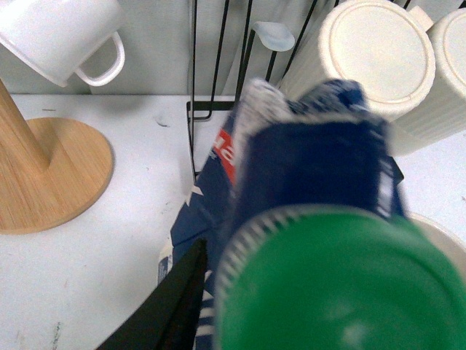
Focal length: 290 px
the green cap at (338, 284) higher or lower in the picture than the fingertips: lower
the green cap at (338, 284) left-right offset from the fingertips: right 15 mm
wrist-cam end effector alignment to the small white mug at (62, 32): left 109 mm / up 59 mm
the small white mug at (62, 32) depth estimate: 169 mm
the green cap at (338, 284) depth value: 66 mm
